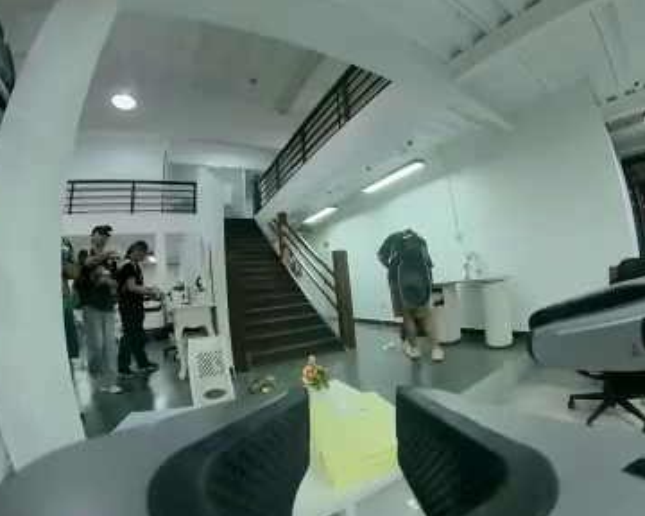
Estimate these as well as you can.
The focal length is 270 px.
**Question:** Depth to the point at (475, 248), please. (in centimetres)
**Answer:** 300.5 centimetres.

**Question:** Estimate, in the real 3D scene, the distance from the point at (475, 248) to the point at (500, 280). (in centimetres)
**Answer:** 71.6 centimetres.

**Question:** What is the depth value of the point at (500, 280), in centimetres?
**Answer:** 238.7 centimetres.

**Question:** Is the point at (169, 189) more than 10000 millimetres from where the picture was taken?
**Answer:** No.

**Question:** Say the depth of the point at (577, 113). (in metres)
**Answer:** 1.806 metres.

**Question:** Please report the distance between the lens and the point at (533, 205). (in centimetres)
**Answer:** 235.2 centimetres.

